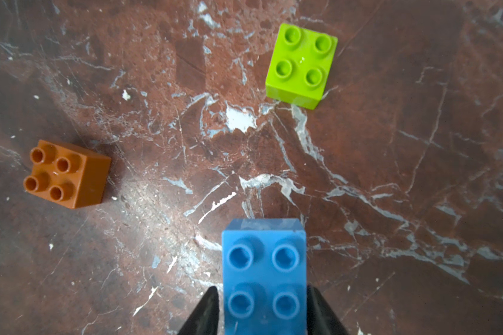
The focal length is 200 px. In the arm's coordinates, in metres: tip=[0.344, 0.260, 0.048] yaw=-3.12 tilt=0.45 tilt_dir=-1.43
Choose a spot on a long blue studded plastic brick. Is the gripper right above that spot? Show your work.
Long blue studded plastic brick: at (262, 244)
Where the gripper would land: (262, 295)
Error right in the image ~ 0.002 m
Error up in the image ~ 0.029 m
Image right, in the arm's axes = (cos(yaw), sin(yaw)) = (cos(-3.12), sin(-3.12)) = (-1.000, -0.022)
Image up, in the arm's axes = (-sin(yaw), cos(yaw)) = (0.022, -1.000)
Move = error right * image right + error up * image up = 0.002 * (-1.000, -0.022) + 0.029 * (0.022, -1.000) = (-0.001, -0.029) m
Goal = tip + move = (0.344, 0.260) + (-0.001, -0.029) = (0.343, 0.231) m
Distance to move = sqrt((-0.001)**2 + (-0.029)**2) = 0.029 m
Lined up (within 0.02 m)? 0.029 >= 0.02, so no
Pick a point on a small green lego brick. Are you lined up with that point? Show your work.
Small green lego brick: at (304, 50)
Where the gripper would land: (262, 295)
Error right in the image ~ 0.022 m
Error up in the image ~ 0.117 m
Image right, in the arm's axes = (cos(yaw), sin(yaw)) = (cos(-3.12), sin(-3.12)) = (-1.000, -0.022)
Image up, in the arm's axes = (-sin(yaw), cos(yaw)) = (0.022, -1.000)
Move = error right * image right + error up * image up = 0.022 * (-1.000, -0.022) + 0.117 * (0.022, -1.000) = (-0.019, -0.117) m
Goal = tip + move = (0.344, 0.260) + (-0.019, -0.117) = (0.325, 0.143) m
Distance to move = sqrt((-0.019)**2 + (-0.117)**2) = 0.119 m
Lined up (within 0.02 m)? 0.119 >= 0.02, so no
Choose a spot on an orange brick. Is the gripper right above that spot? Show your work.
Orange brick: at (69, 174)
Where the gripper would land: (262, 295)
Error right in the image ~ -0.117 m
Error up in the image ~ 0.054 m
Image right, in the arm's axes = (cos(yaw), sin(yaw)) = (cos(-3.12), sin(-3.12)) = (-1.000, -0.022)
Image up, in the arm's axes = (-sin(yaw), cos(yaw)) = (0.022, -1.000)
Move = error right * image right + error up * image up = -0.117 * (-1.000, -0.022) + 0.054 * (0.022, -1.000) = (0.118, -0.051) m
Goal = tip + move = (0.344, 0.260) + (0.118, -0.051) = (0.462, 0.209) m
Distance to move = sqrt(0.118**2 + (-0.051)**2) = 0.129 m
Lined up (within 0.02 m)? 0.129 >= 0.02, so no
